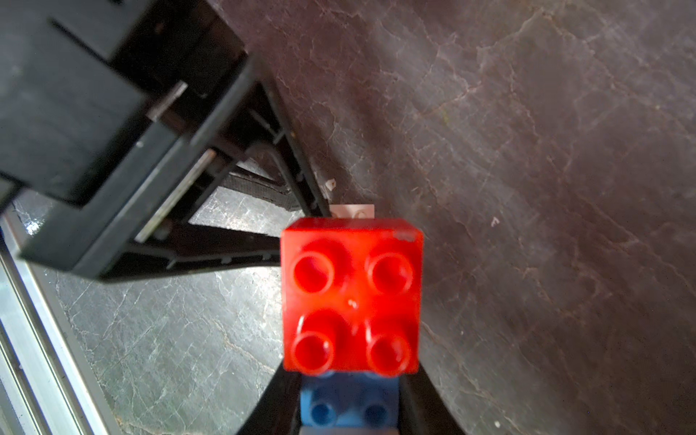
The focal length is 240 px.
Query: What's the range from the camera to point (313, 74)? (Unit: centimeters) No need to be exact.
Result: 16 centimetres.
Query: Need depth of point (446, 243) from the camera. (Unit: centimeters) No need to be exact.
Result: Its depth is about 15 centimetres.
Query: Find the distance between point (91, 358) and the camera. (Unit: centimeters) No need to be exact.
Result: Point (91, 358) sits about 17 centimetres away.
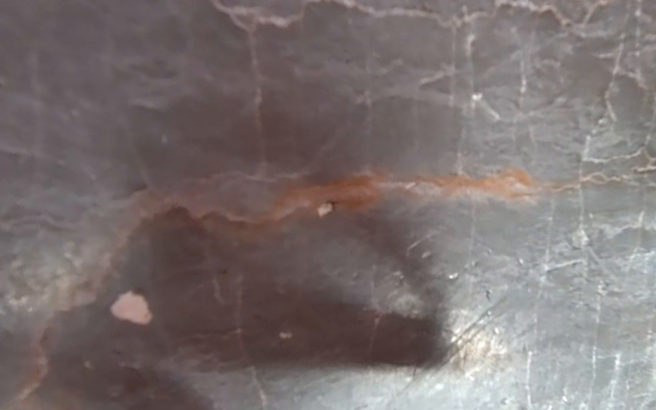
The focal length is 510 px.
Query: What's the range from the camera to point (575, 141)? (Unit: centimeters) No need to be exact.
Result: 10 centimetres.
Query: Need depth of point (54, 255) from the camera. (Unit: centimeters) No need to be exact.
Result: Its depth is about 9 centimetres.
Query: Find the distance between point (369, 248) and the camera. (Unit: centimeters) No need to be exact.
Result: Point (369, 248) sits about 10 centimetres away.
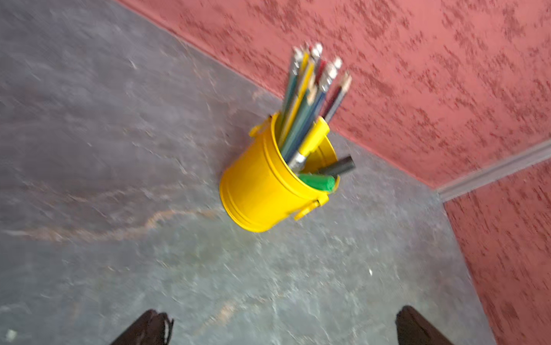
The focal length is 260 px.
Query: What's the range from the camera to point (203, 114)? (Unit: centimeters) No need to be exact.
Result: 36 centimetres.
Query: Need depth of point (414, 203) from the camera. (Unit: centimeters) No need to be exact.
Result: Its depth is about 67 centimetres.
Query: Find the distance between point (266, 106) and the camera. (Unit: centimeters) No need to be exact.
Result: Point (266, 106) sits about 45 centimetres away.
